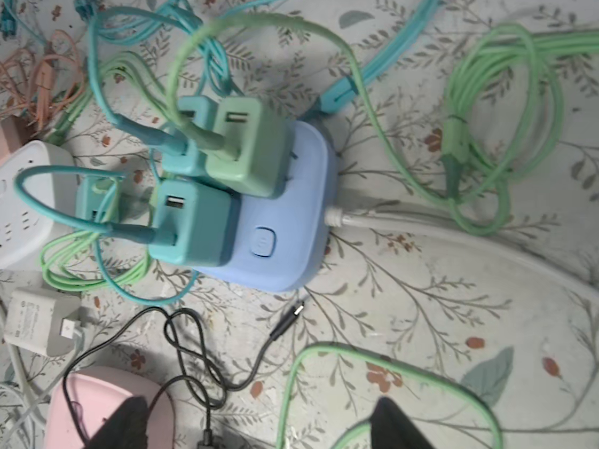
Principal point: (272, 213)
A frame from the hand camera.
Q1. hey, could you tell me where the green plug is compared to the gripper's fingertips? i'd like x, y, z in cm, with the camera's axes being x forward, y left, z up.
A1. (7.7, 0.5, 7.6)

